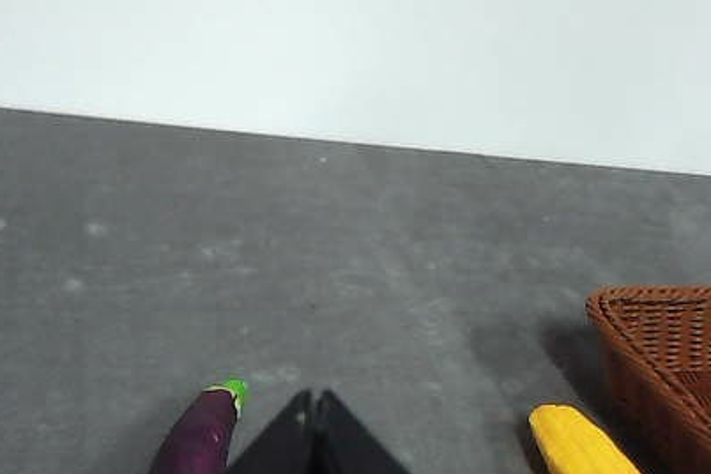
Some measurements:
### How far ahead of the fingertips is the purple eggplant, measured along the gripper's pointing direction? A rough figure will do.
0.19 meters

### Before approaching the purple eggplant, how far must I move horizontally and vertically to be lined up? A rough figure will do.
left 0.06 meters, down 0.14 meters

